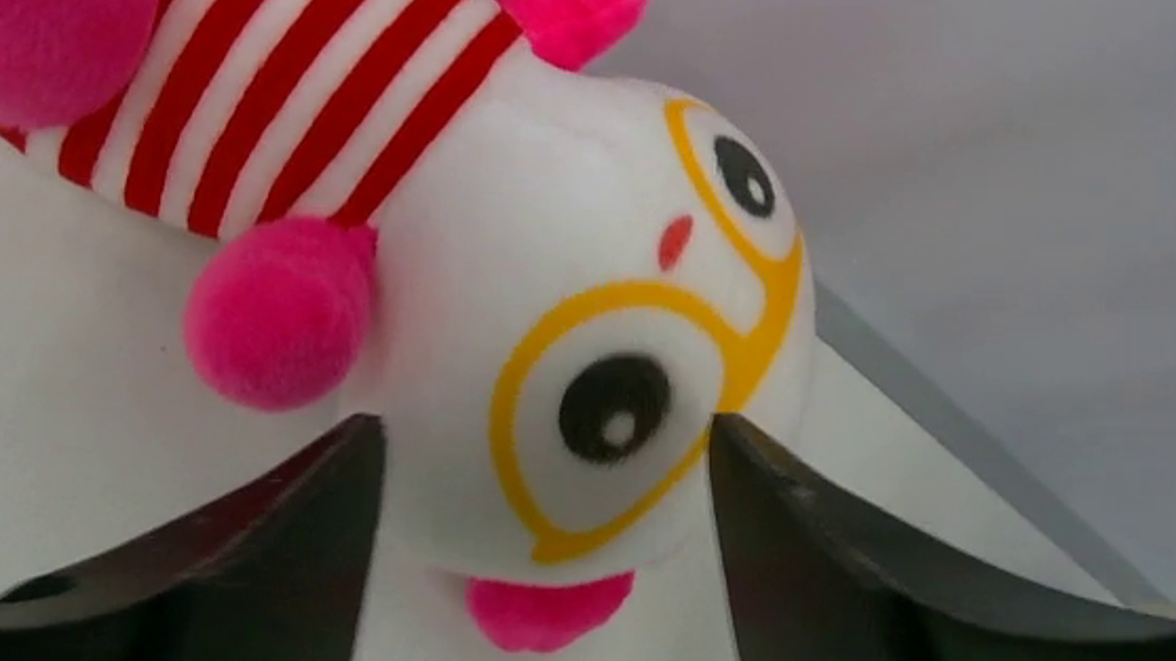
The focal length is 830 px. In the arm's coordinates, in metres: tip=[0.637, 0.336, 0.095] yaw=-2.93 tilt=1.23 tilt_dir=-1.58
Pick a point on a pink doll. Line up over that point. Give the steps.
Pink doll: at (516, 256)
Going straight down, the gripper lands at: (545, 429)
Error right in the image ~ -0.014 m
Error up in the image ~ 0.025 m
Image right, in the arm's axes = (cos(yaw), sin(yaw)) = (cos(-2.93), sin(-2.93)) = (-0.978, -0.210)
Image up, in the arm's axes = (-sin(yaw), cos(yaw)) = (0.210, -0.978)
Move = error right * image right + error up * image up = -0.014 * (-0.978, -0.210) + 0.025 * (0.210, -0.978) = (0.019, -0.022) m
New position = tip + move = (0.637, 0.336) + (0.019, -0.022) = (0.656, 0.314) m
Distance to move = sqrt(0.019**2 + (-0.022)**2) = 0.029 m
Lined up already (within 0.02 m)? 0.029 >= 0.02, so no
